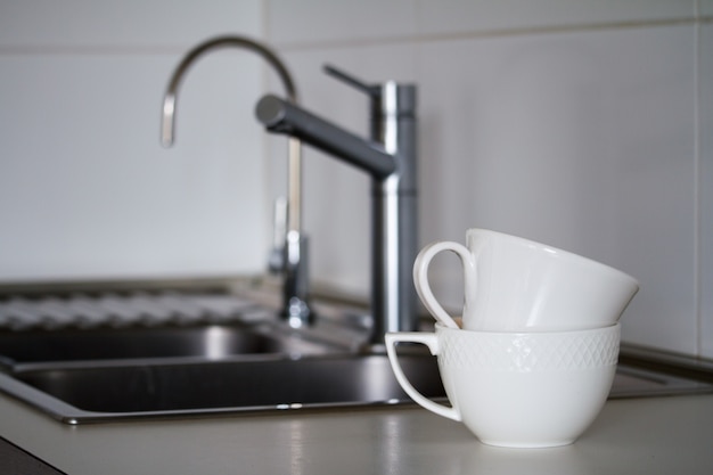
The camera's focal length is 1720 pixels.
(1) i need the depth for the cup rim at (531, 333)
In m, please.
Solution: 0.893 metres
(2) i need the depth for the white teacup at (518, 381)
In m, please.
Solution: 0.898 metres
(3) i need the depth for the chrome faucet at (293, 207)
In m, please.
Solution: 1.612 metres
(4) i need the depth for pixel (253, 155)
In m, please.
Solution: 2.007 metres
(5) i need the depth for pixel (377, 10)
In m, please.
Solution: 1.680 metres
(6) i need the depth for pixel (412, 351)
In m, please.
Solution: 1.293 metres
